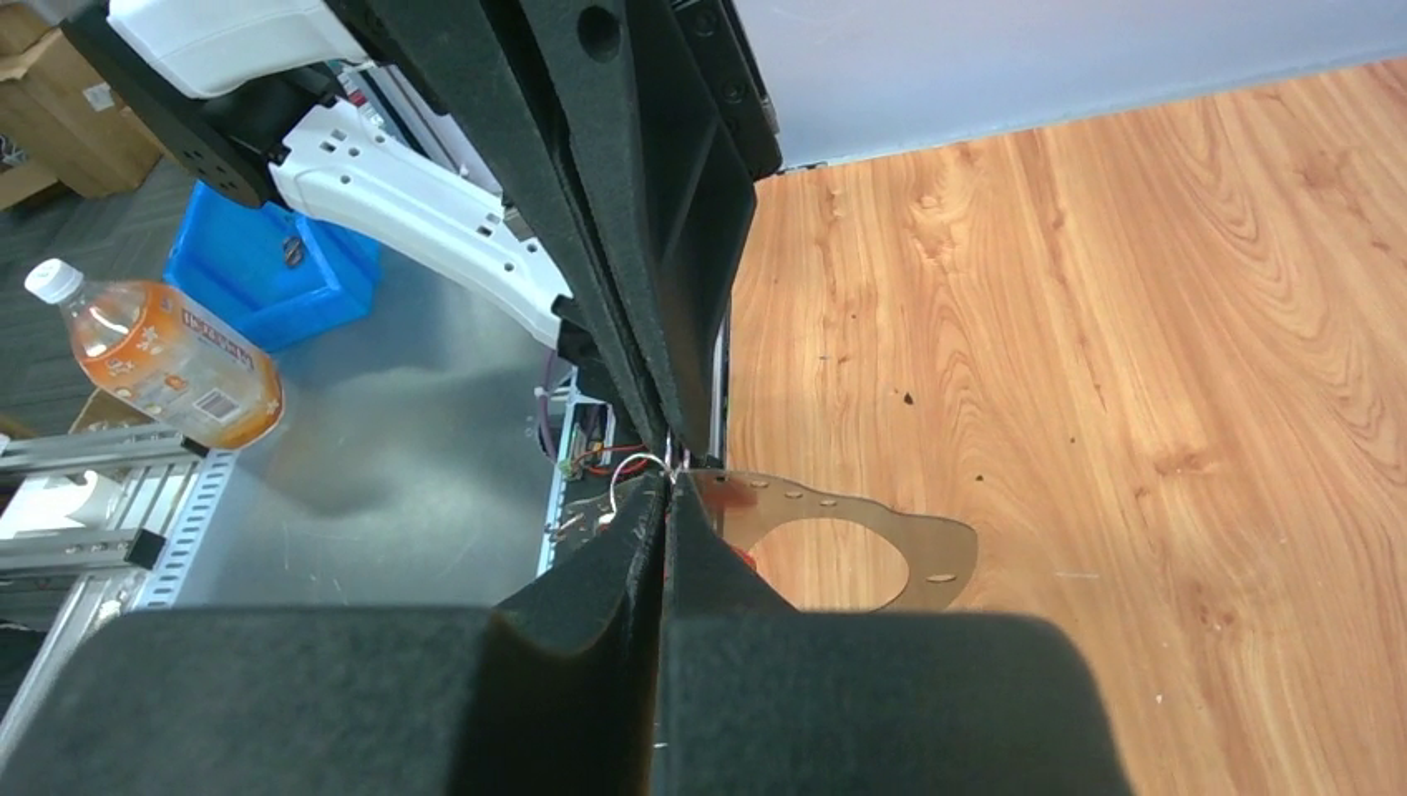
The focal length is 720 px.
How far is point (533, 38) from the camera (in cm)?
13.8
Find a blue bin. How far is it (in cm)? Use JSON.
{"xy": [276, 269], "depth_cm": 77.5}
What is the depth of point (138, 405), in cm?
58.5
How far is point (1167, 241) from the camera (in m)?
0.51
